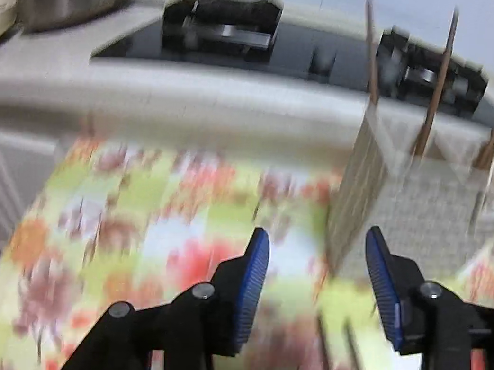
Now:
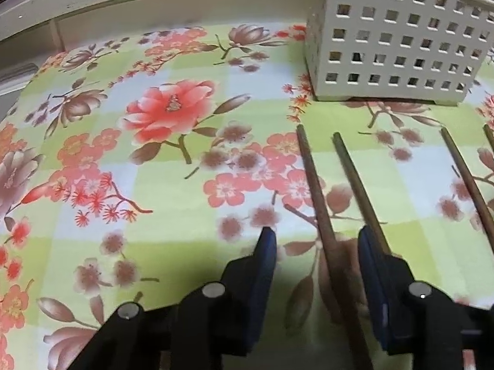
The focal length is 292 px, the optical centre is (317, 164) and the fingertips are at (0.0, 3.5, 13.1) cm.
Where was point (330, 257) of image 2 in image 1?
out of view
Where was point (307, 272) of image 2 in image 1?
out of view
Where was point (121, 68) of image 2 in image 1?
[157, 198]
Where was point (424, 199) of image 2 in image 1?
out of view
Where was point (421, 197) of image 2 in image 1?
out of view
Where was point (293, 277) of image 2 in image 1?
out of view
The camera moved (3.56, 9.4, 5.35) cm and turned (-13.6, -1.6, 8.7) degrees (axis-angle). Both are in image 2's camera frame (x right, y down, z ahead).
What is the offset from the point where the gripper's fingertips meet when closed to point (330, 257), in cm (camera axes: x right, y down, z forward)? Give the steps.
In image 1: out of view, so can't triangulate
Depth ≈ 14.3 cm
Right of the camera ≈ 0.6 cm
Down from the camera ≈ 4.7 cm
Offset = (right, down, depth) - fingertips = (0.6, 4.7, 14.3) - (0.0, 3.5, 13.1) = (0.6, 1.2, 1.2) cm
Is that point where the fingertips would close? maybe
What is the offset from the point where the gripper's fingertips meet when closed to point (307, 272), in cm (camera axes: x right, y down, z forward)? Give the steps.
In image 1: out of view, so can't triangulate
Depth ≈ 13.7 cm
Right of the camera ≈ -0.5 cm
Down from the camera ≈ 5.3 cm
Offset = (right, down, depth) - fingertips = (-0.5, 5.3, 13.7) - (0.0, 3.5, 13.1) = (-0.5, 1.8, 0.6) cm
Is that point where the fingertips would close? no
